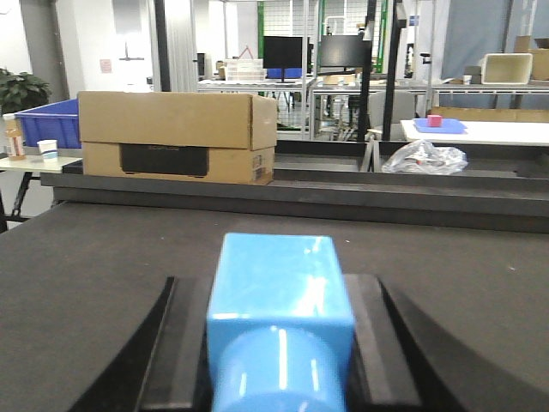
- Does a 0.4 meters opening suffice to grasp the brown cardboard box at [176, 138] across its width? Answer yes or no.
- Yes
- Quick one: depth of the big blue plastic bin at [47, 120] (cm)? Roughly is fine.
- Approximately 173 centimeters
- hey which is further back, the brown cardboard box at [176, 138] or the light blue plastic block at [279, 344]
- The brown cardboard box
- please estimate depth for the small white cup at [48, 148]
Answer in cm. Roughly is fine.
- Approximately 167 centimeters
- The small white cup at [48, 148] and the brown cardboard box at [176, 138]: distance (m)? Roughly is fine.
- Approximately 0.90 meters
